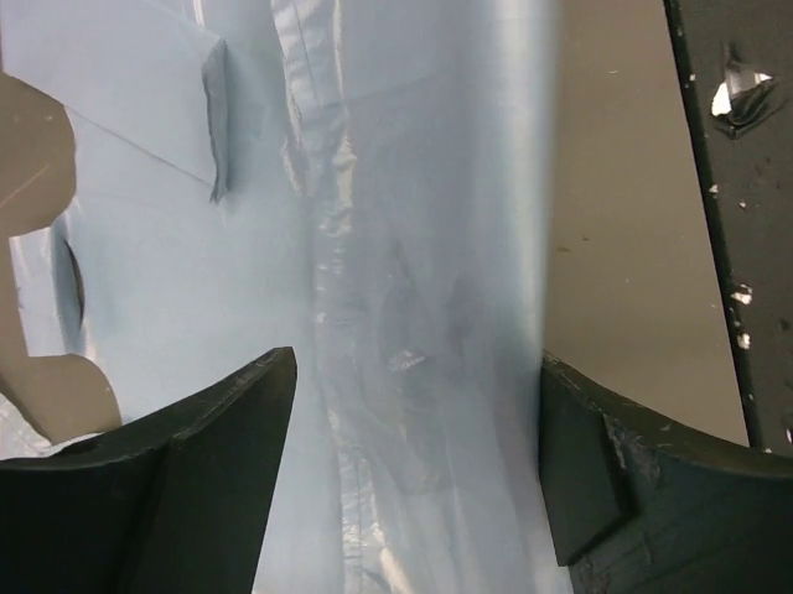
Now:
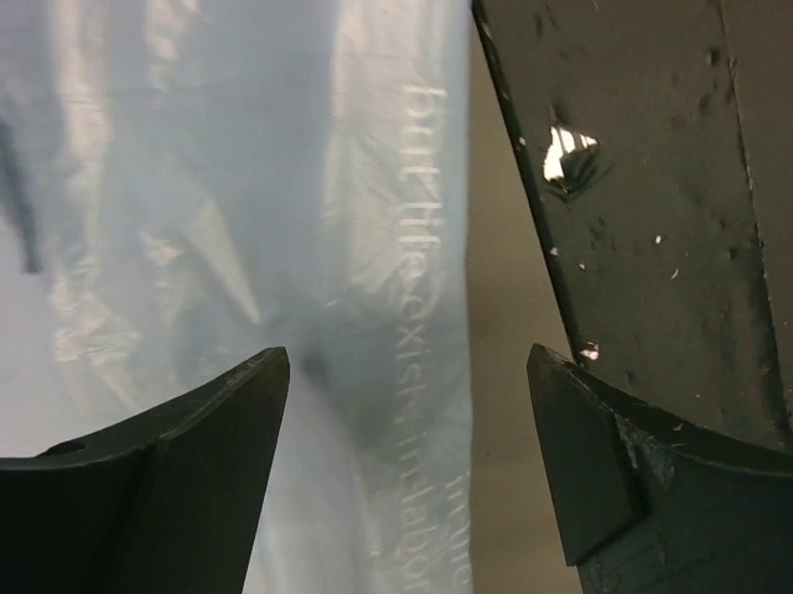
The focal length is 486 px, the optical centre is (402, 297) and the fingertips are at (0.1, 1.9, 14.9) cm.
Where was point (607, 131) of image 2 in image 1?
[784, 67]
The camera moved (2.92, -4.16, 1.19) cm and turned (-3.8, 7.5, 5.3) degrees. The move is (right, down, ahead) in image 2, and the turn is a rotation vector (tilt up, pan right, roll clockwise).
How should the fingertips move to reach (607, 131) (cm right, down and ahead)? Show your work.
Match in image 1: (784, 67)
Lens distortion: small
With the camera's turn undone = (784, 67) rotated by (3.8, -7.5, -5.3) degrees = (679, 18)
Shift in y = 18 - 131 = -113 px
Pixels from centre = 18 - 297 = -279 px
Depth = (focal length * move down - pixels from centre * move ahead) / shift = (486 * (-4.16) - (-279) * 1.19) / (-113) = (-2021.76 - (-332.01)) / (-113) = -1689.75 / (-113) = 15.0 cm
Right of the camera = (x - centre x) * depth / focal length = (607 - 402) * 15.0 / 486 = 6.3 cm
Down from the camera = (y - centre y) * depth / focal length = (131 - 297) * 15.0 / 486 = -5.1 cm
From the fingertips = (right, down, depth) - fingertips = (6.3, -5.1, 15.0) - (0.1, 1.9, 14.9) = (6.2, -7.0, 0.1) cm
Is that point where the fingertips would close? no
